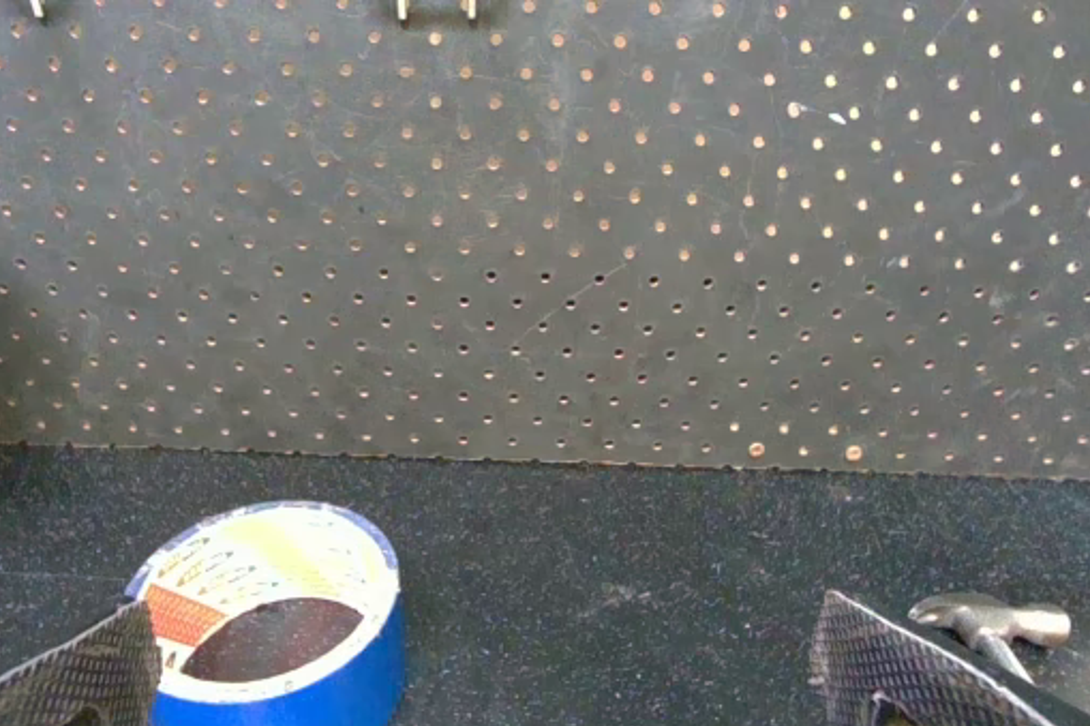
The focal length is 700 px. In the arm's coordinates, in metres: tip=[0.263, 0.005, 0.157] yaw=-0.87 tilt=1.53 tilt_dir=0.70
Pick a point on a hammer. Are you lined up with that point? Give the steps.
Hammer: pixel (990, 622)
Where the gripper would land if lowered straight down: below the image
Error right in the image ≈ 0.203 m
Error up in the image ≈ 0.127 m
Image right, in the arm's axes = (cos(yaw), sin(yaw)) = (cos(-0.87), sin(-0.87)) = (0.645, -0.764)
Image up, in the arm's axes = (-sin(yaw), cos(yaw)) = (0.764, 0.645)
Move = error right * image right + error up * image up = 0.203 * (0.645, -0.764) + 0.127 * (0.764, 0.645) = (0.228, -0.073) m
Target = tip + move = (0.263, 0.005) + (0.228, -0.073) = (0.491, -0.068) m
Length of the move = sqrt(0.228^2 + (-0.073)^2) = 0.239 m
Lined up (within 0.02 m)? 0.239 >= 0.02, so no
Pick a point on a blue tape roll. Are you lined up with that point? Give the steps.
Blue tape roll: pixel (270, 630)
Where the gripper would land if lowered straight down: below the image
Error right in the image ≈ -0.088 m
Error up in the image ≈ 0.124 m
Image right, in the arm's axes = (cos(yaw), sin(yaw)) = (cos(-0.87), sin(-0.87)) = (0.645, -0.764)
Image up, in the arm's axes = (-sin(yaw), cos(yaw)) = (0.764, 0.645)
Move = error right * image right + error up * image up = -0.088 * (0.645, -0.764) + 0.124 * (0.764, 0.645) = (0.038, 0.147) m
Target = tip + move = (0.263, 0.005) + (0.038, 0.147) = (0.301, 0.152) m
Length of the move = sqrt(0.038^2 + 0.147^2) = 0.152 m
Lined up (within 0.02 m)? 0.152 >= 0.02, so no
